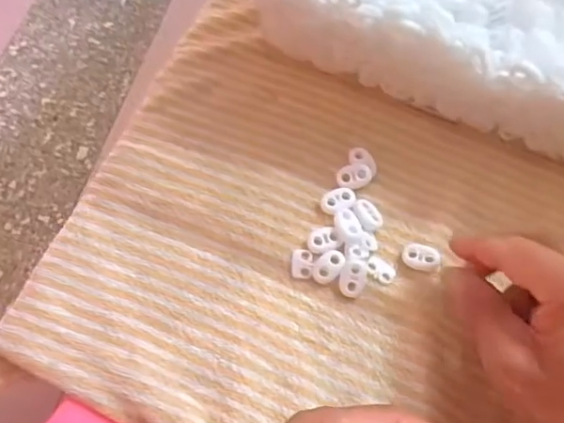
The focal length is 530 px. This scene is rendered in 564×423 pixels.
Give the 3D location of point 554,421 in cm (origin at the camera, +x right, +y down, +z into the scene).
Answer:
(11.4, 8.8, 22.0)

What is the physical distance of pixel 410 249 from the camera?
31.7 cm

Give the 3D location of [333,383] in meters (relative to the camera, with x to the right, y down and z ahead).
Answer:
(0.029, 0.096, 0.294)

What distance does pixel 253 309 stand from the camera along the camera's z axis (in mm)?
306

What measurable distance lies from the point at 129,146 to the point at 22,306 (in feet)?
0.383

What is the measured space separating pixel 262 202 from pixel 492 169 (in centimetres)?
15.6

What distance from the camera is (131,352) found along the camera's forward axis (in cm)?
29.3

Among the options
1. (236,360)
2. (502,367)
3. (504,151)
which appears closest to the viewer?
(502,367)

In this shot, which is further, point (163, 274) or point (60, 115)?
point (60, 115)

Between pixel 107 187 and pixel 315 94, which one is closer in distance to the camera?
pixel 107 187

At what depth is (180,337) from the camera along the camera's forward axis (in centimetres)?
29.9

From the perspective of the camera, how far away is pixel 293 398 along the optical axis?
289 millimetres

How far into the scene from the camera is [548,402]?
22.2cm

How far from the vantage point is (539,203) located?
0.338 metres

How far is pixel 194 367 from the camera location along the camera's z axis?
0.293 metres

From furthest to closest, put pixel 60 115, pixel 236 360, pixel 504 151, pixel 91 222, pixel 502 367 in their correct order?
pixel 60 115 → pixel 504 151 → pixel 91 222 → pixel 236 360 → pixel 502 367

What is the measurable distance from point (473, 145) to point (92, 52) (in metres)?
0.834

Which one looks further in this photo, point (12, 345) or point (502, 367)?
point (12, 345)

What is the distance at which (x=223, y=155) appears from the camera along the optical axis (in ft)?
1.129

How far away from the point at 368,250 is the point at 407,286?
0.101ft

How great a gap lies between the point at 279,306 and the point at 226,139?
117 mm

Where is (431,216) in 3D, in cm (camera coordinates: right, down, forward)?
(9.5, 0.3, 33.4)

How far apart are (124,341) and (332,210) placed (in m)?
0.143
